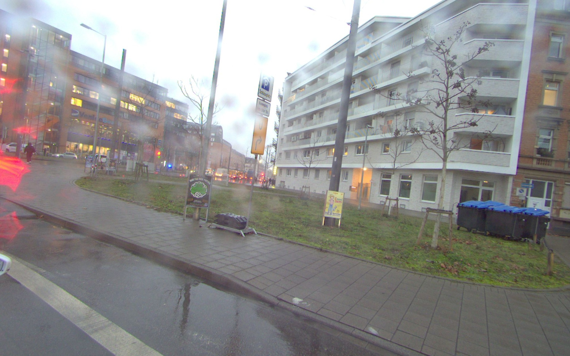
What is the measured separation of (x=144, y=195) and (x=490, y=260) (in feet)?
39.3

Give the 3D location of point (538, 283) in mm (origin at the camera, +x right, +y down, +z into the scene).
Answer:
(5098, 1901, 5933)

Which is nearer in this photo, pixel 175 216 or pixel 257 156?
pixel 257 156

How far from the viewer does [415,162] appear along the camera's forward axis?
27.3m

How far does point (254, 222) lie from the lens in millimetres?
9249

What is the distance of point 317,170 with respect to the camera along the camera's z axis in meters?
45.4

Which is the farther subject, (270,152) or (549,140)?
(549,140)

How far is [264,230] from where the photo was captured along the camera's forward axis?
8.22 metres

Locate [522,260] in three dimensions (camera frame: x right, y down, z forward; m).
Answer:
(6.86, 2.06, 8.49)

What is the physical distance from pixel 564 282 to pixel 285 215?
8.31 metres

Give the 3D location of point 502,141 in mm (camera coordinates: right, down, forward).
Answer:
(17585, -3502, 23850)

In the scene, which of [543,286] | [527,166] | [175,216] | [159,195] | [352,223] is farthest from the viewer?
[527,166]

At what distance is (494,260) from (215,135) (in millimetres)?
7935

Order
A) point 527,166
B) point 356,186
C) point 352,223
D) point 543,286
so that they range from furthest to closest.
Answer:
point 356,186, point 527,166, point 352,223, point 543,286

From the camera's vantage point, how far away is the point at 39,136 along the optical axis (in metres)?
70.4

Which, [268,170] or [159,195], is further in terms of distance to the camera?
[159,195]

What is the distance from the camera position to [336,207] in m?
10.2

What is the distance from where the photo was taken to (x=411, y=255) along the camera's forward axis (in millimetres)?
7171

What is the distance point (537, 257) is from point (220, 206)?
1086cm

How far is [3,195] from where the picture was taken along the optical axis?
876cm

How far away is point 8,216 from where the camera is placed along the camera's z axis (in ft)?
22.4

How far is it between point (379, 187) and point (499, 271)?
86.1 feet

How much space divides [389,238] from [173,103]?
14299mm
